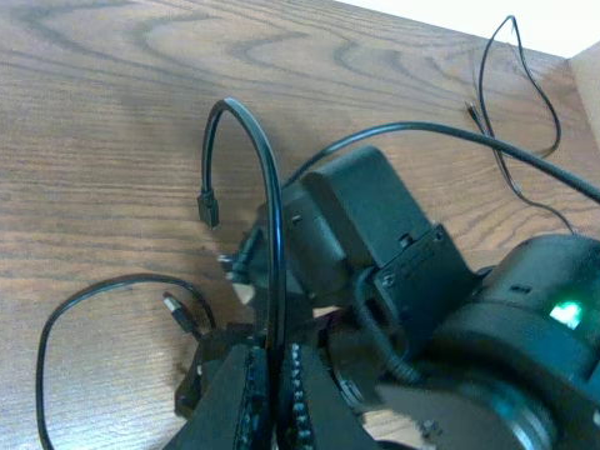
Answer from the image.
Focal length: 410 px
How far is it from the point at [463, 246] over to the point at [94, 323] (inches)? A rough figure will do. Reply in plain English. Somewhere around 17 inches.
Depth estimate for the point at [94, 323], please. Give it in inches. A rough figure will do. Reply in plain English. Maybe 12 inches.
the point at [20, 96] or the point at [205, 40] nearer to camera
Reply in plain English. Going with the point at [20, 96].
